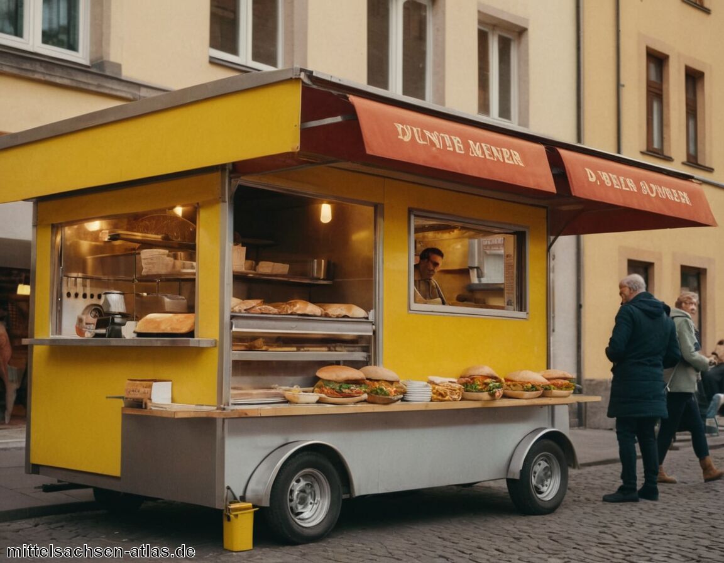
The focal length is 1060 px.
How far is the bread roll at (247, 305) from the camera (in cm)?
741.0
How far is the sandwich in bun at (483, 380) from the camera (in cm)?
846.9
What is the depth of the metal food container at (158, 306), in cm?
782.0
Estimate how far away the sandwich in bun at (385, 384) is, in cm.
768.0
